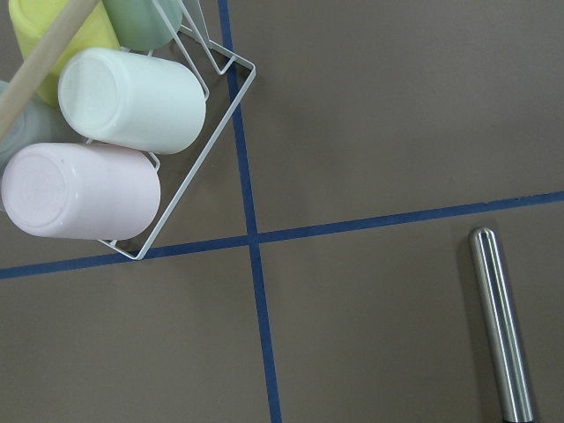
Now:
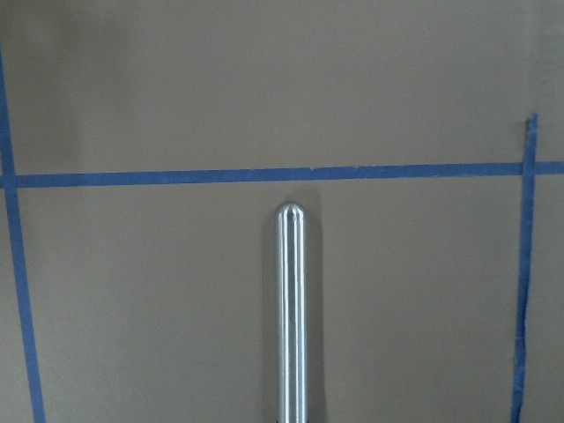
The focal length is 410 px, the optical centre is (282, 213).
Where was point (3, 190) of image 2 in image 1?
[248, 246]
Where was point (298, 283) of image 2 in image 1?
[501, 290]
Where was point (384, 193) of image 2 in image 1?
[545, 214]
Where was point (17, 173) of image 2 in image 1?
[259, 232]
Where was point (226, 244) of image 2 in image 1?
[429, 269]
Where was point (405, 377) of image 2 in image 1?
out of view
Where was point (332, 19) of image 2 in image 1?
[479, 99]
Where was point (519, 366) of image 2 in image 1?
out of view
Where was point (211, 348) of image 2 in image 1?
[430, 364]
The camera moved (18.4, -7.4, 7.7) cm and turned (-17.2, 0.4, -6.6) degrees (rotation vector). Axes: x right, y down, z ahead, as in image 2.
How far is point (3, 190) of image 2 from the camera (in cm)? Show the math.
Match in image 1: (248, 246)
Lens distortion: small
Corrected for the turn = (248, 246) rotated by (17.2, -0.4, 6.6) degrees = (248, 117)
Parallax in x = 248 - 3 = 245 px
Pixels from centre = 248 - 282 = -34 px
Depth = (focal length · move right - pixels from centre · move ahead) / parallax = (410 · 18.4 - (-34) · 7.7) / 245 = (7544 - (-261.8)) / 245 = 7805.8 / 245 = 31.9 cm
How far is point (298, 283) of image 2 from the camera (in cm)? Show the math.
Match in image 1: (501, 290)
Lens distortion: small
Corrected for the turn = (501, 290) rotated by (17.2, -0.4, 6.6) degrees = (490, 190)
Parallax in x = 490 - 298 = 192 px
Pixels from centre = 490 - 282 = 208 px
Depth = (focal length · move right - pixels from centre · move ahead) / parallax = (410 · 18.4 - 208 · 7.7) / 192 = (7544 - 1601.6) / 192 = 5942.4 / 192 = 30.9 cm
